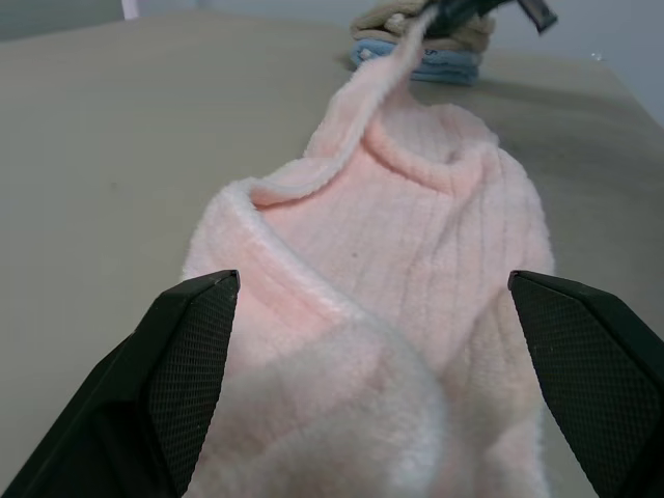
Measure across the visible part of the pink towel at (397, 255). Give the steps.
Physical size ≈ 16.6 cm
Edges: (188, 255), (551, 255)
Size in the image = 551 − 188 = 363 px
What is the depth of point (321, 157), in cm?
25.3
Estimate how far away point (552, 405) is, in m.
0.085
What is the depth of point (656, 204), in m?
0.274
